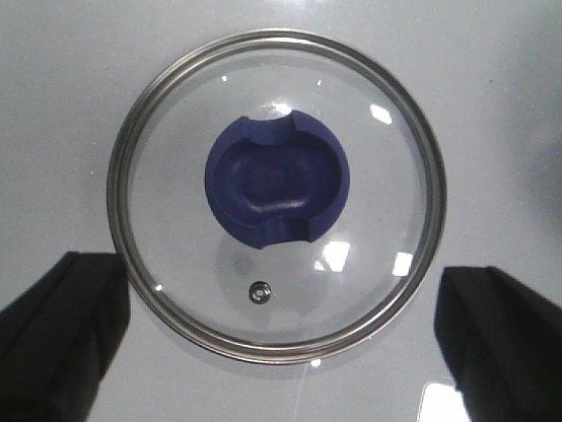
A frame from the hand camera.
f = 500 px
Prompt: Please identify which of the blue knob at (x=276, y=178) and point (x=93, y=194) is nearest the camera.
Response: the blue knob at (x=276, y=178)

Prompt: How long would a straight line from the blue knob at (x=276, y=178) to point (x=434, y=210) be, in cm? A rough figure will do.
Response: 9 cm

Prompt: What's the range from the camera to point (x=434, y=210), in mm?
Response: 260 mm

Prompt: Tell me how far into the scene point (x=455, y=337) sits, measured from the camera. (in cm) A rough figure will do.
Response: 11 cm

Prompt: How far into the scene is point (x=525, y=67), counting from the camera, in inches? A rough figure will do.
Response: 11 in

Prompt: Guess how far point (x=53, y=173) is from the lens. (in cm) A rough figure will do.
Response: 26 cm

